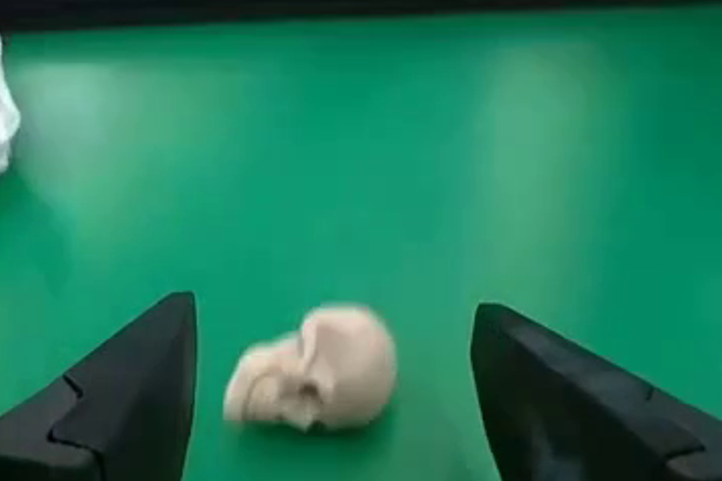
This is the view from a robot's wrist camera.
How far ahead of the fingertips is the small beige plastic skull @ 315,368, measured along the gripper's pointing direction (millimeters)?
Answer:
10 mm.
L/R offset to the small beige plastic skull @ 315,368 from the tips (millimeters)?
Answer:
Left by 3 mm.
